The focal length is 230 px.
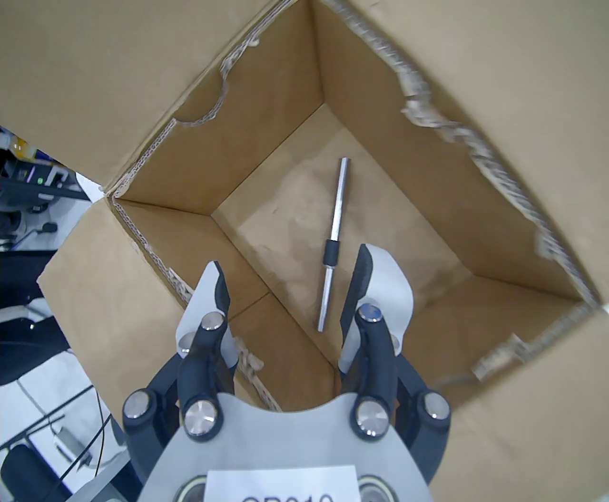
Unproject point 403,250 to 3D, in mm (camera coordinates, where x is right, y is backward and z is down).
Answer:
(139, -297, 5)

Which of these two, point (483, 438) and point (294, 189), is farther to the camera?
point (294, 189)

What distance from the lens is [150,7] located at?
0.134 metres

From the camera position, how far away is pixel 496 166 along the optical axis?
135mm

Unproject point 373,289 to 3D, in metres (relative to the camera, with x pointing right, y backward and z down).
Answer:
(0.030, -0.090, 0.017)

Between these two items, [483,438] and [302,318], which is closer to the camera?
[483,438]

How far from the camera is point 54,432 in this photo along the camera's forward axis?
1253 mm

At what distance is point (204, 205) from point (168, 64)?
0.562 ft

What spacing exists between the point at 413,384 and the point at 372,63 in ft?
0.640

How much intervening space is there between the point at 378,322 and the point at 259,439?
0.050 meters

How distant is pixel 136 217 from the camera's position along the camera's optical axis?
210 millimetres

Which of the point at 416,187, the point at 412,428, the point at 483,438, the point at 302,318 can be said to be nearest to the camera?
the point at 412,428

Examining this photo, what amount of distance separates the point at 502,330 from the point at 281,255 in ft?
0.805

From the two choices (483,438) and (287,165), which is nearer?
(483,438)

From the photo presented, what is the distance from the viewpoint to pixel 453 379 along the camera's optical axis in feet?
0.561

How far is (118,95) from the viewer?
15.9cm

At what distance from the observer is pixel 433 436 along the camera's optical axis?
0.062 meters

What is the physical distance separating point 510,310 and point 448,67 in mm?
194

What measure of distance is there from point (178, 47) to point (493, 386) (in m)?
0.319

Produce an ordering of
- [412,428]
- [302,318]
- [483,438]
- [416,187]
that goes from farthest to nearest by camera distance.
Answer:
1. [302,318]
2. [416,187]
3. [483,438]
4. [412,428]

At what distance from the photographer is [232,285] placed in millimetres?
262

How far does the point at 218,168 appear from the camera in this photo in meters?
0.263

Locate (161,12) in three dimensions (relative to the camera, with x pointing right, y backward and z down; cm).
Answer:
(-8.8, -13.8, -15.5)
